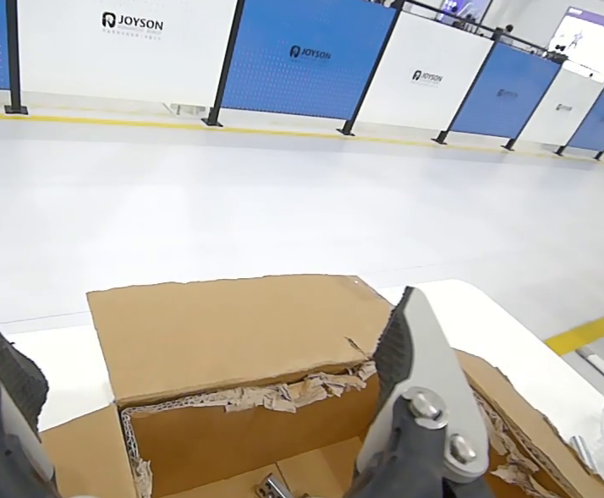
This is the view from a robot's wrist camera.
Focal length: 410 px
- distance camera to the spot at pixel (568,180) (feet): 18.3
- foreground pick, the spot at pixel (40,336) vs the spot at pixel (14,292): spot at pixel (40,336)
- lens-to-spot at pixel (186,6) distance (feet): 8.6
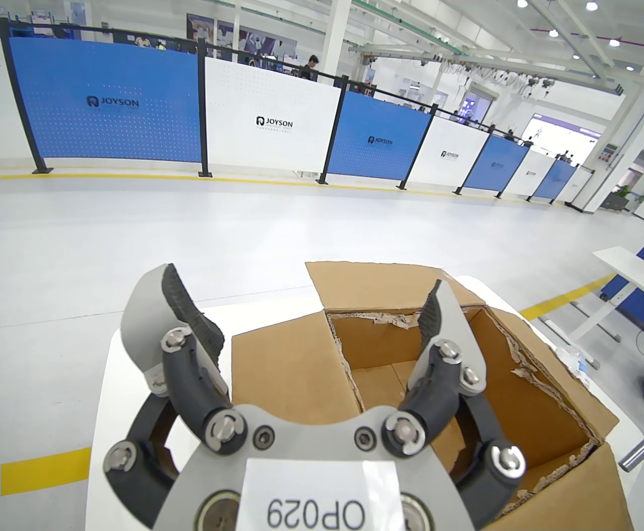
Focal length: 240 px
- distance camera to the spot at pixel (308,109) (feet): 8.3
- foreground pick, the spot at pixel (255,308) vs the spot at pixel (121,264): spot at pixel (255,308)
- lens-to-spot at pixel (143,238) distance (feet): 5.0
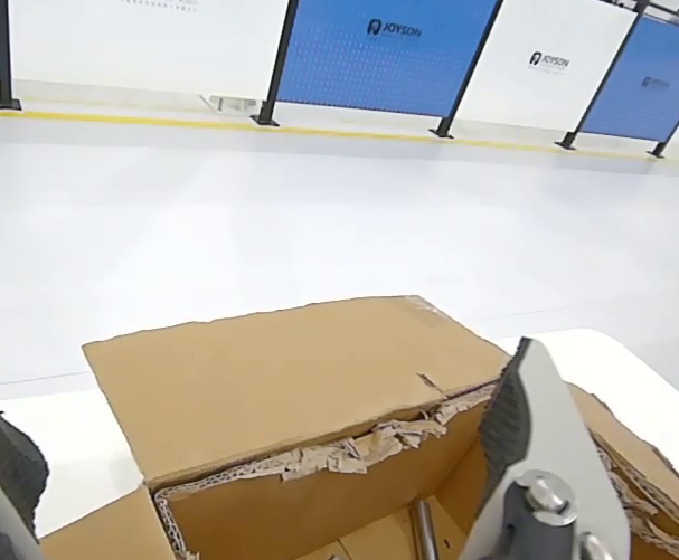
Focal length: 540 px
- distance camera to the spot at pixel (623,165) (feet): 16.4
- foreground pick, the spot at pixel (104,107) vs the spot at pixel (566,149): spot at pixel (104,107)
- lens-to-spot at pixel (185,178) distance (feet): 7.6
